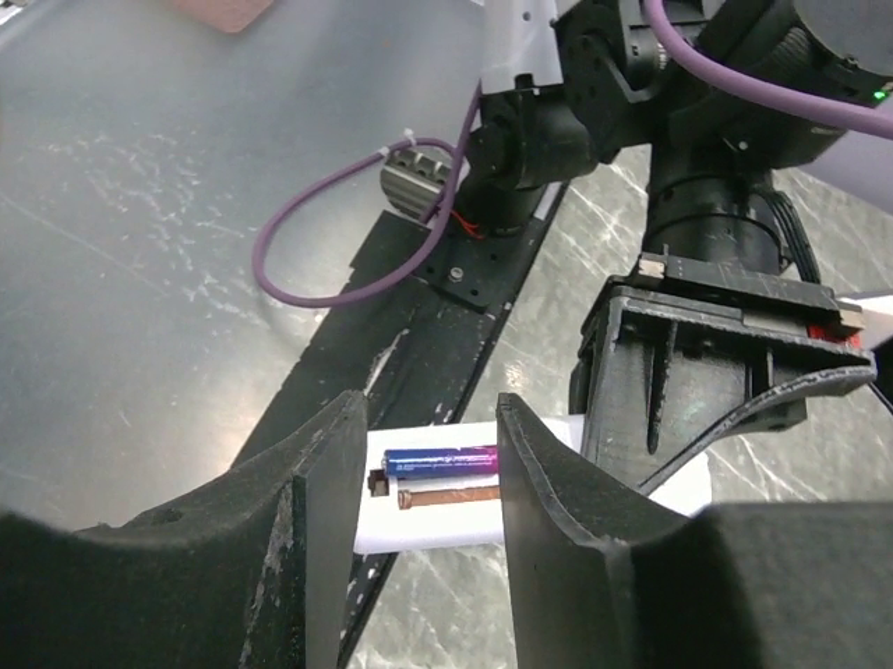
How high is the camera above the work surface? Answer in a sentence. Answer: It's 41.9 centimetres up.
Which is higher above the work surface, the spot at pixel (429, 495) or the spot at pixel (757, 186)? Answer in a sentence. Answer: The spot at pixel (757, 186) is higher.
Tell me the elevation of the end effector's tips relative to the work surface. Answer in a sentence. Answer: I'd estimate 27.9 centimetres.
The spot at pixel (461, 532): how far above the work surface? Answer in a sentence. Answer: It's 19.8 centimetres up.
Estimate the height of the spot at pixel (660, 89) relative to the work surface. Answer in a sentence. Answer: Its height is 24.0 centimetres.
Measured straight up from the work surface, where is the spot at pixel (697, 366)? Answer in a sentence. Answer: It's 23.0 centimetres up.
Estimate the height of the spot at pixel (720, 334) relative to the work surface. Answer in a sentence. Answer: Its height is 24.1 centimetres.
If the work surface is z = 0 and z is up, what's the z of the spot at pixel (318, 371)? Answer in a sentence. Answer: Its height is 0.0 centimetres.
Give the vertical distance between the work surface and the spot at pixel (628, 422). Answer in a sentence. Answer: It's 22.3 centimetres up.
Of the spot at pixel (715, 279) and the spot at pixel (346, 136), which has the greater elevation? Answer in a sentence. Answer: The spot at pixel (715, 279) is higher.
